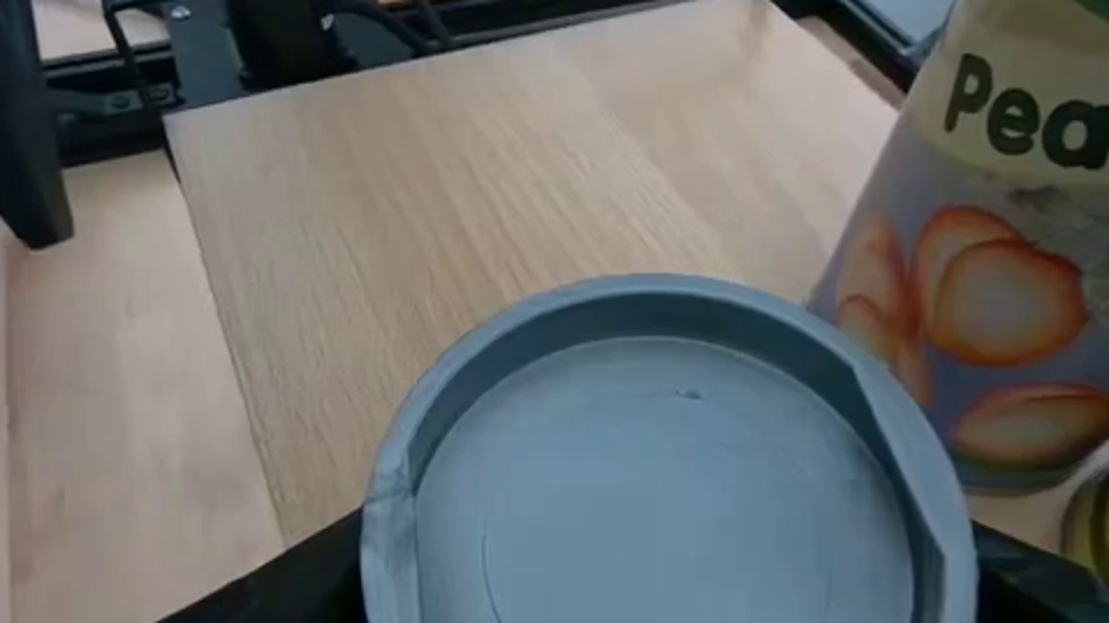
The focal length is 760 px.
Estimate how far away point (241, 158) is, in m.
0.18
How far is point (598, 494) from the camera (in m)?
0.09
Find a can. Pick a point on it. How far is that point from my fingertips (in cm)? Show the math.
Where the fingertips would meet: at (650, 512), depth ≈ 10.9 cm
Can: at (667, 543), depth ≈ 8.3 cm
Forward = object depth - fingertip depth = 8.3 - 10.9 = -2.6 cm
Right of the fingertips ≈ 0.0 cm
Down from the fingertips ≈ -0.1 cm
Distance = √(forward² + right² + down²) = √((-2.6)² + 0.0² + (-0.1)²) = 2.6 cm
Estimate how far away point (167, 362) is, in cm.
31.8
